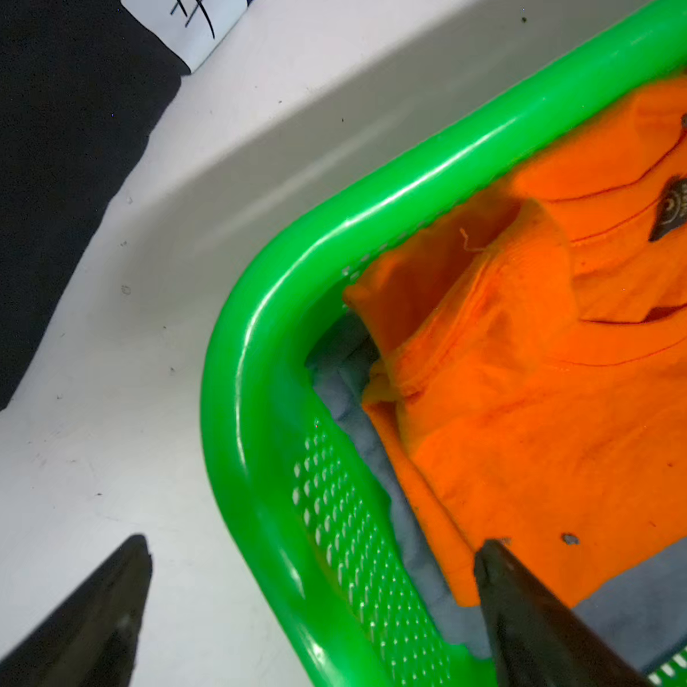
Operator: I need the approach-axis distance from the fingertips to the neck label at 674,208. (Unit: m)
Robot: The gripper's remaining advance to be level with the neck label at 674,208 is 0.11 m.
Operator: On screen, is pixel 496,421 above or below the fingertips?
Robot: Pixel 496,421 appears above the fingertips in the picture.
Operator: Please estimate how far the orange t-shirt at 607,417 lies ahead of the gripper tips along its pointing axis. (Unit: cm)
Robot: Only counting the approach direction, the orange t-shirt at 607,417 is forward of the fingertip plane by 9 cm.
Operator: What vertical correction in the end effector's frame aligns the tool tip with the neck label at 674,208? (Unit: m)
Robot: For the arm to point straight at the neck label at 674,208, its up/down shift in gripper coordinates is 0.06 m up.
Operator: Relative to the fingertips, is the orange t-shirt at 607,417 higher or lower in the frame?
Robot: In the frame, the orange t-shirt at 607,417 appears higher than the fingertips.
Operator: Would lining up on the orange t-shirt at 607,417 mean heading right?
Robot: Yes
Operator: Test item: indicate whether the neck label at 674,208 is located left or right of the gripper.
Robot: The neck label at 674,208 is positioned to the gripper's right.
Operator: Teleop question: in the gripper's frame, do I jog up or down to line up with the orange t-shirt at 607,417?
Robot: In the gripper's frame, pointing straight at the orange t-shirt at 607,417 requires the gripper to move down.
